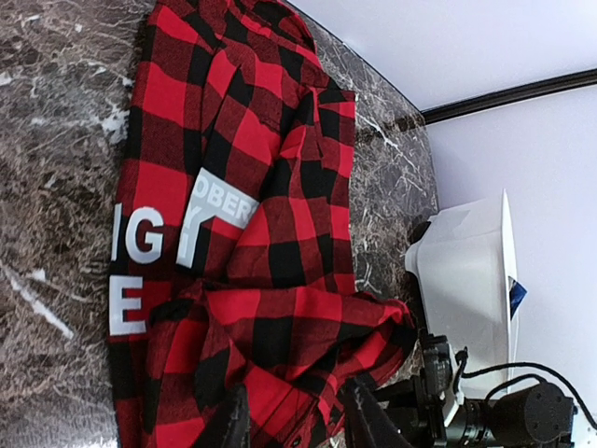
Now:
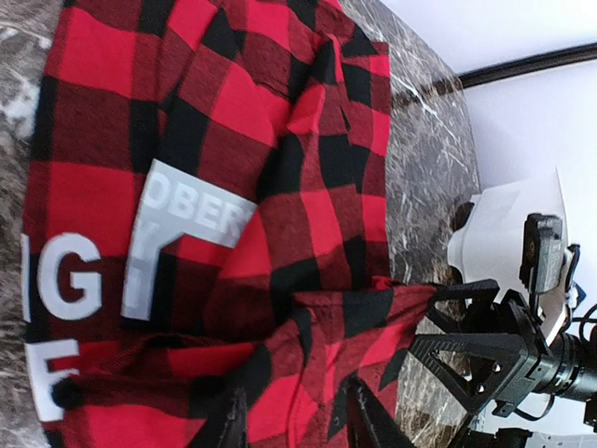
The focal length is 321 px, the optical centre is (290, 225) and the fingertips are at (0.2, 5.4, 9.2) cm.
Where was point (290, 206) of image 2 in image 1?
[282, 205]
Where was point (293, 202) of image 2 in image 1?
[284, 202]
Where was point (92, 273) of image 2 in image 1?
[159, 234]
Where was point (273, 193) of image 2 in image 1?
[271, 195]
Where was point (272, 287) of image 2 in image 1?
[270, 256]
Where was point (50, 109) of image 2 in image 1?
[140, 128]
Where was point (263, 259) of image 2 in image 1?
[264, 236]
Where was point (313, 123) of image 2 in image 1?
[298, 152]
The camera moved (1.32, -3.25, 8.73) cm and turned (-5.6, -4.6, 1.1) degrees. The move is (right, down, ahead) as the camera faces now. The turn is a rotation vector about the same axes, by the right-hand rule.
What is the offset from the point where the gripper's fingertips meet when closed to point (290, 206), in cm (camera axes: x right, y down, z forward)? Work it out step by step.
Match in image 1: (282, 205)
Lens distortion: small
Corrected for the turn = (282, 205) rotated by (5.6, 4.6, -1.1) degrees = (307, 173)
Parallax in y = 173 - 206 = -33 px
Pixels from centre = 173 - 225 = -52 px
Depth = (focal length * move down - pixels from centre * move ahead) / parallax = (321 * (-3.25) - (-52) * 8.73) / (-33) = (-1043.25 - (-453.96)) / (-33) = -589.29 / (-33) = 17.9 cm
Right of the camera = (x - centre x) * depth / focal length = (290 - 290) * 17.9 / 321 = 0.0 cm
Down from the camera = (y - centre y) * depth / focal length = (206 - 225) * 17.9 / 321 = -1.1 cm
From the fingertips = (right, down, depth) - fingertips = (0.0, -1.1, 17.9) - (0.2, 5.4, 9.2) = (-0.2, -6.5, 8.7) cm
Is that point where the fingertips would close? no
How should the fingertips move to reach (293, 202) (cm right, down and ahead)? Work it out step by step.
Match in image 1: (284, 202)
Lens distortion: small
Corrected for the turn = (284, 202) rotated by (5.6, 4.6, -1.1) degrees = (309, 170)
Parallax in y = 170 - 202 = -32 px
Pixels from centre = 170 - 225 = -55 px
Depth = (focal length * move down - pixels from centre * move ahead) / parallax = (321 * (-3.25) - (-55) * 8.73) / (-32) = (-1043.25 - (-480.15)) / (-32) = -563.1 / (-32) = 17.6 cm
Right of the camera = (x - centre x) * depth / focal length = (293 - 290) * 17.6 / 321 = 0.2 cm
Down from the camera = (y - centre y) * depth / focal length = (202 - 225) * 17.6 / 321 = -1.3 cm
From the fingertips = (right, down, depth) - fingertips = (0.2, -1.3, 17.6) - (0.2, 5.4, 9.2) = (0.0, -6.7, 8.4) cm
Is that point where the fingertips would close? no
